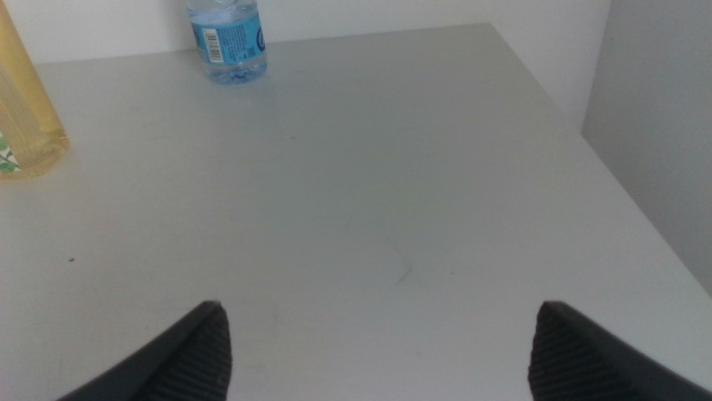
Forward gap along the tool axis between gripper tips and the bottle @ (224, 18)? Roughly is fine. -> Projected onto the approach axis, the distance from the fingertips to the bottle @ (224, 18) comes to 41 cm.
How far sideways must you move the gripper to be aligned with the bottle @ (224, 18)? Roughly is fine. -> To line the gripper up with the bottle @ (224, 18), it needs to move 13 cm left.
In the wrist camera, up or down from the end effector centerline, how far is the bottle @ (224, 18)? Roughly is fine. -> In the wrist view, the vertical jog that puts the tool tip in line with the bottle @ (224, 18) is 7 cm up.
